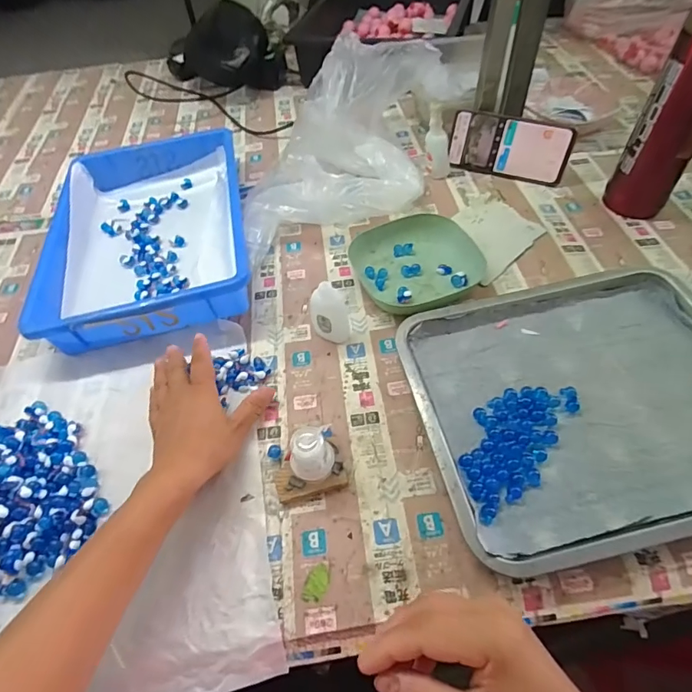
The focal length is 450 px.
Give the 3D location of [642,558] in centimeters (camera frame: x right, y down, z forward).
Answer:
(22.5, 16.1, 34.1)

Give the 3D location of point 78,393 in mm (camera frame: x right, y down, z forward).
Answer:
(-286, 51, 480)

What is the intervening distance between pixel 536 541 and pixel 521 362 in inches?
6.94

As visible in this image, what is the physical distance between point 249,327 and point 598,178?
535 mm

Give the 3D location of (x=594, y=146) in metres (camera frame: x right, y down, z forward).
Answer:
(0.387, -0.311, 0.697)

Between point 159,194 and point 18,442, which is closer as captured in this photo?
point 18,442

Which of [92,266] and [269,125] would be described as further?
[269,125]

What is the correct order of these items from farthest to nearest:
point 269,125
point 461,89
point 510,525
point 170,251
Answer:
point 269,125 → point 461,89 → point 170,251 → point 510,525

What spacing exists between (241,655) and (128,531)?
12.2cm

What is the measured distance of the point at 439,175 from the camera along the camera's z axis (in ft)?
2.187

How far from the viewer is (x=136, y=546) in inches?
12.20

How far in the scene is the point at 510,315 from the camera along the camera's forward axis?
0.484 metres

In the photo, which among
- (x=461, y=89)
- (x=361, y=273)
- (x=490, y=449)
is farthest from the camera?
(x=461, y=89)

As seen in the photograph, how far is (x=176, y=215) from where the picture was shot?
2.162 ft

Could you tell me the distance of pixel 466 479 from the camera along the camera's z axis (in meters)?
0.381

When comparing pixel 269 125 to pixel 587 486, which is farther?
pixel 269 125

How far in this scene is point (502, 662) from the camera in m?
0.236

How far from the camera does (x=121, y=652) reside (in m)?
0.330

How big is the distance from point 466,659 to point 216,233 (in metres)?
0.528

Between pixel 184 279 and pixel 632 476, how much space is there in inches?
20.29

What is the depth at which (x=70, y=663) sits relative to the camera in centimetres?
26.5

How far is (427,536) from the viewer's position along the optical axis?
36.5 cm

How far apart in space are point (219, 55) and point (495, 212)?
0.645 metres
